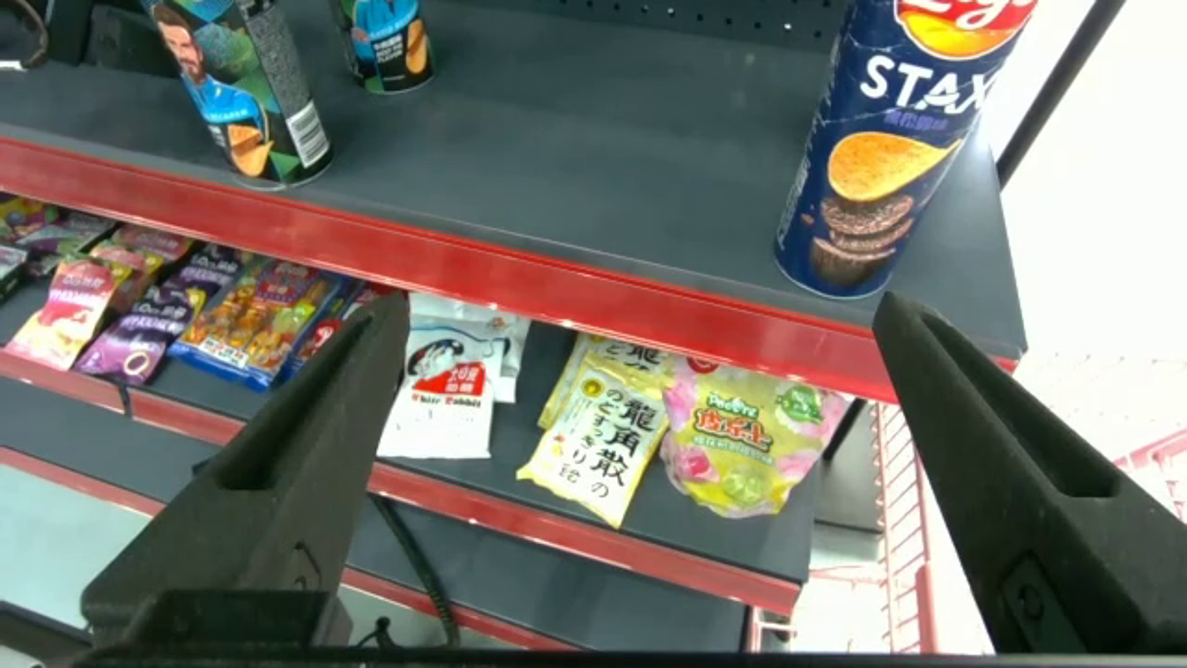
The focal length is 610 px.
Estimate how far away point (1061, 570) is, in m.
0.072
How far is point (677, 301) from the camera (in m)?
0.341
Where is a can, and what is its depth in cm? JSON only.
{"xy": [920, 49], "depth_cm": 22.5}
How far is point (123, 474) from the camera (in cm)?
109.5
